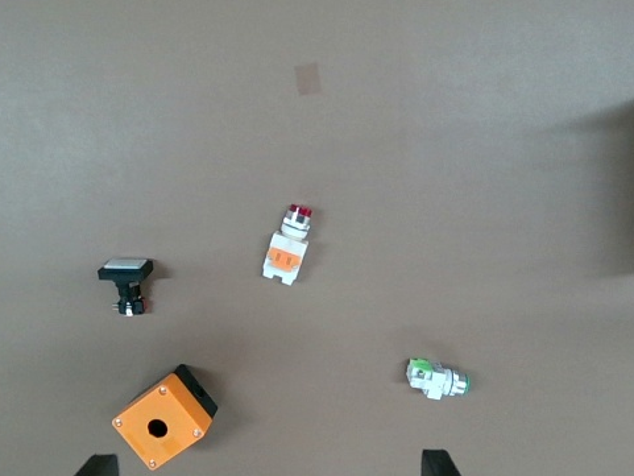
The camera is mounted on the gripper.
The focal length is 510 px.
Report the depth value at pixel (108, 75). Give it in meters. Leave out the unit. 0.540
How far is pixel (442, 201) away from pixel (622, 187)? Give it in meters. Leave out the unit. 0.182
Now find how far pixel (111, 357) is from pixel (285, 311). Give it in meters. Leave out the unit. 0.214
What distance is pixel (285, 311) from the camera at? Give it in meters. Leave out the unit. 0.564
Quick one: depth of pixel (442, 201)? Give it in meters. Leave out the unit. 0.539
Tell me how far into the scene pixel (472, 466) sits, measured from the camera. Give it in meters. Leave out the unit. 0.577
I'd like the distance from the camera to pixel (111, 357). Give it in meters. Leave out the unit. 0.582
